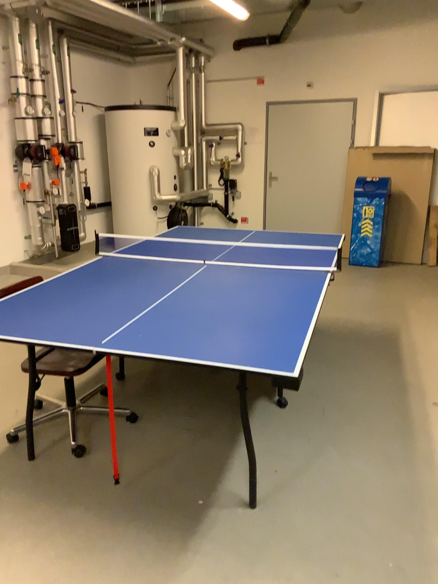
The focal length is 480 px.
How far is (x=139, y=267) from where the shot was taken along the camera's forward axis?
2.91m

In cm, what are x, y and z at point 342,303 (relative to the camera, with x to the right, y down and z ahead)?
(118, 17, 459)

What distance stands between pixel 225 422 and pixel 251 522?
2.50 ft

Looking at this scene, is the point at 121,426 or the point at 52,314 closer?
the point at 52,314

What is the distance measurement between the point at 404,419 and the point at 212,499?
1.22m

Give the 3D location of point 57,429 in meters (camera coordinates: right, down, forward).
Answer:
(-0.88, 0.79, 2.66)

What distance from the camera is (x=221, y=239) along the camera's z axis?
121 inches

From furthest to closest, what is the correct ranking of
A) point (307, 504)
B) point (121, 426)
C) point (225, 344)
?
point (121, 426), point (307, 504), point (225, 344)

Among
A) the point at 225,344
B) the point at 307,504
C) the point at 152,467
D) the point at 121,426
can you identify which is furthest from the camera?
the point at 121,426

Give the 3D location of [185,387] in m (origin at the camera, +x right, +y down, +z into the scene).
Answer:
(-0.21, 0.65, 3.06)

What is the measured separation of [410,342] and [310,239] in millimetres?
1143

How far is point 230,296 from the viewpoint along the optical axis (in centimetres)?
236

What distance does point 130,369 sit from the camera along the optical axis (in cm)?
329

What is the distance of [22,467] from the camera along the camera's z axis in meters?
2.32

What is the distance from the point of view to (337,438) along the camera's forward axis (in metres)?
2.51

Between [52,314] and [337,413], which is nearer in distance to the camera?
[52,314]

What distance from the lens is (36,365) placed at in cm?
248

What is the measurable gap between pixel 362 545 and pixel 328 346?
1.88 meters

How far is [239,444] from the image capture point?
8.13 feet

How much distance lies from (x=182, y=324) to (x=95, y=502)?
860mm

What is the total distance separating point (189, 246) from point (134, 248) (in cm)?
38

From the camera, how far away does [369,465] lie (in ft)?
7.54
